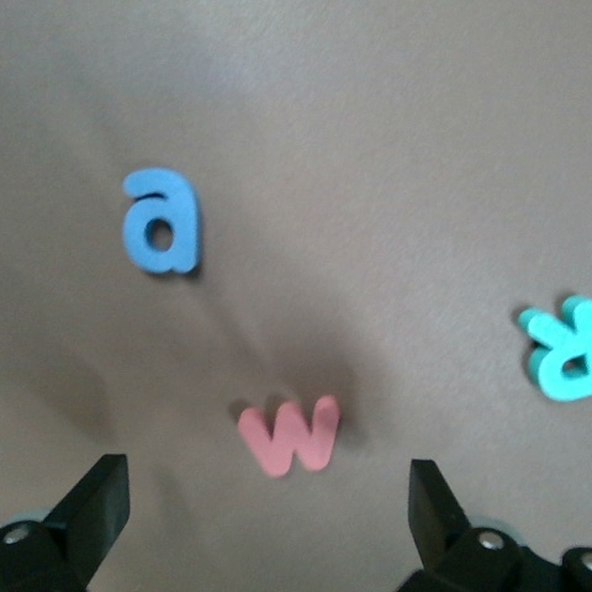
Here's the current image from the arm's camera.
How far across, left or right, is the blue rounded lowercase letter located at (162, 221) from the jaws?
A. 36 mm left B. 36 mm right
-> A. 36 mm left
